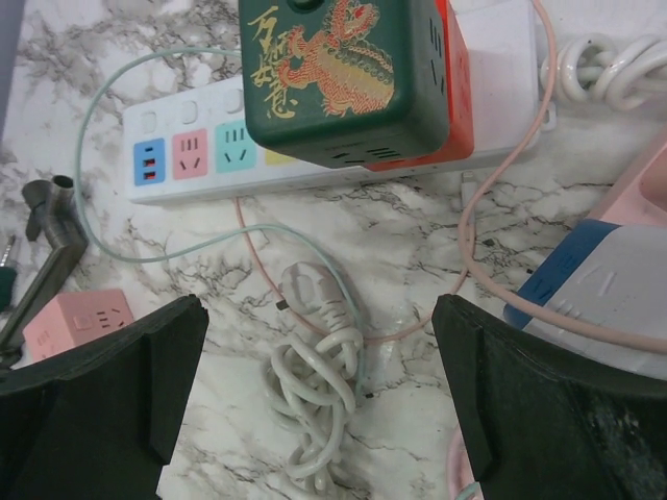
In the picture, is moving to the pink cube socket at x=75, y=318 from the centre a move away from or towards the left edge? towards
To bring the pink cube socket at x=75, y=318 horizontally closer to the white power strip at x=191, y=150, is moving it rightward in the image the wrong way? no
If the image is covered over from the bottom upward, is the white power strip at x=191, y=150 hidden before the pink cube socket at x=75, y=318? no
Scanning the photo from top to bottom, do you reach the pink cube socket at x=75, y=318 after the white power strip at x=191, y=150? yes
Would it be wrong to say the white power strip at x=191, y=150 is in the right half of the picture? yes
